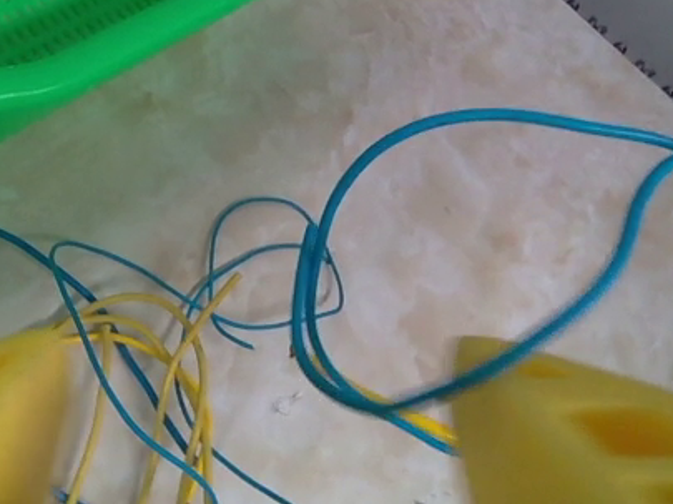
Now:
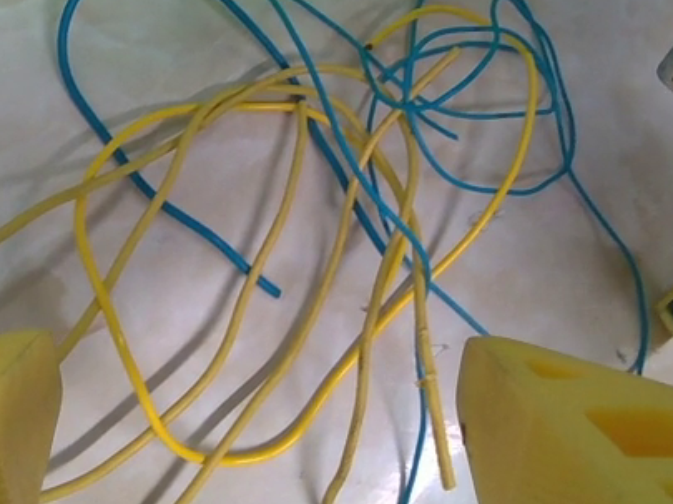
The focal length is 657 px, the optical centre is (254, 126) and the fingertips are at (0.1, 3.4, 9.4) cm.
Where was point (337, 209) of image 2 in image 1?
[150, 425]
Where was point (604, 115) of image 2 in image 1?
[380, 285]
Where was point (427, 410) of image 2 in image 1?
out of view
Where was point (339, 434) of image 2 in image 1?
out of view
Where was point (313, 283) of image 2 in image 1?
[132, 500]
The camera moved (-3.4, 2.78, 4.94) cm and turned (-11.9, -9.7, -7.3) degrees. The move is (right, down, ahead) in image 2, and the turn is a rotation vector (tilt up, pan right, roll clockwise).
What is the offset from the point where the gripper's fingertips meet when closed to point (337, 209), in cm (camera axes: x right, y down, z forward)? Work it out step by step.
Match in image 1: (150, 425)
Lens distortion: small
Corrected for the turn = (150, 425) rotated by (11.9, 9.7, 7.3) degrees = (239, 262)
Parallax in x = 239 - 337 = -98 px
Pixels from centre = 239 - 254 = -15 px
Depth = (focal length × move right - pixels from centre × move ahead) / parallax = (657 × (-3.4) - (-15) × 4.94) / (-98) = (-2233.8 - (-74.1)) / (-98) = -2159.7 / (-98) = 22.0 cm
Right of the camera = (x - centre x) × depth / focal length = (337 - 254) × 22.0 / 657 = 2.8 cm
Down from the camera = (y - centre y) × depth / focal length = (209 - 126) × 22.0 / 657 = 2.8 cm
Offset = (right, down, depth) - fingertips = (2.8, 2.8, 22.0) - (0.1, 3.4, 9.4) = (2.7, -0.6, 12.6) cm
Between the fingers? no
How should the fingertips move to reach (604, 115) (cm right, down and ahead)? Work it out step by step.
Match in image 1: (380, 285)
Lens distortion: small
Corrected for the turn = (380, 285) rotated by (11.9, 9.7, 7.3) degrees = (481, 171)
Parallax in x = 481 - 604 = -123 px
Pixels from centre = 481 - 254 = 227 px
Depth = (focal length × move right - pixels from centre × move ahead) / parallax = (657 × (-3.4) - 227 × 4.94) / (-123) = (-2233.8 - 1121.38) / (-123) = -3355.18 / (-123) = 27.3 cm
Right of the camera = (x - centre x) × depth / focal length = (604 - 254) × 27.3 / 657 = 14.5 cm
Down from the camera = (y - centre y) × depth / focal length = (115 - 126) × 27.3 / 657 = -0.5 cm
Offset = (right, down, depth) - fingertips = (14.5, -0.5, 27.3) - (0.1, 3.4, 9.4) = (14.4, -3.9, 17.9) cm
Between the fingers? no
